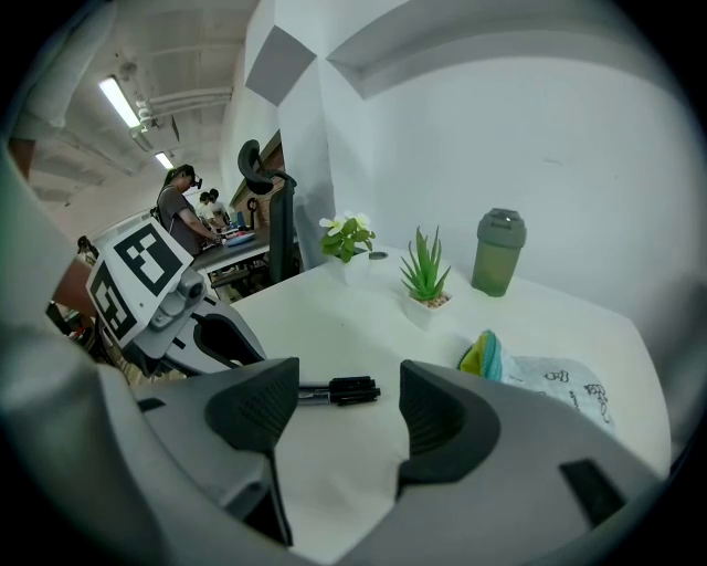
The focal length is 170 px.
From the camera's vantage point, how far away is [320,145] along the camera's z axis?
0.482 metres

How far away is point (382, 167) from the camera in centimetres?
55.4

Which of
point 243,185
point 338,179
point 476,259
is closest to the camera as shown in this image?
point 476,259

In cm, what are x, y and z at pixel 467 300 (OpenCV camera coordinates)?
(20.9, 3.9, 26.5)

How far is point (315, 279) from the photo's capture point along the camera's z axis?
40.0cm

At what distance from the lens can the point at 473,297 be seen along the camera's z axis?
0.268 metres

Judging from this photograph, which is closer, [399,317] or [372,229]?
[399,317]

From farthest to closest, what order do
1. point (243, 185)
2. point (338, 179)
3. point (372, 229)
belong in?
point (243, 185) → point (372, 229) → point (338, 179)

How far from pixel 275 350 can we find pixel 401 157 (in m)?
0.645

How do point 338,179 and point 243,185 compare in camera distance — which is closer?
point 338,179

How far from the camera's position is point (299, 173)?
0.643 m

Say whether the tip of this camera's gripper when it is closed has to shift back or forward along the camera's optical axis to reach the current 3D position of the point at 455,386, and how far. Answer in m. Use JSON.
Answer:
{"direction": "back", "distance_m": 0.054}

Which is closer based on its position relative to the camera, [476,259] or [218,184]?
[476,259]

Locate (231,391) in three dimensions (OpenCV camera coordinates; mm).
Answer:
(-44, 41, 46)

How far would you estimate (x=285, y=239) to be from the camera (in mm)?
465

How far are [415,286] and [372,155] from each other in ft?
1.962

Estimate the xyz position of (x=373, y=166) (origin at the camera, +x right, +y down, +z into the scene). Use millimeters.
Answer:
(84, -438, 579)

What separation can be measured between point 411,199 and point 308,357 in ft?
1.850

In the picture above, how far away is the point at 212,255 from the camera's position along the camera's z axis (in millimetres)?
950

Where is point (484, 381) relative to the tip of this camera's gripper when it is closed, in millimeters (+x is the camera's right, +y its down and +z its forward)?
(61, -11, -55)

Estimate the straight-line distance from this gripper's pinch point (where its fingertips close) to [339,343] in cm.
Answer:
11.7

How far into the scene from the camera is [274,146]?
39.86 inches

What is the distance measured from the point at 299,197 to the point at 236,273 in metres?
0.587

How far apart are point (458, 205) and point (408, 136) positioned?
28.1 centimetres

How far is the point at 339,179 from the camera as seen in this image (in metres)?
0.525

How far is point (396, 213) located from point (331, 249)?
0.418 m

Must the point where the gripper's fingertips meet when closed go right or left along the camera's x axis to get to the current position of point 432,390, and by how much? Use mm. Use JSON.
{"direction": "right", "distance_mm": 40}
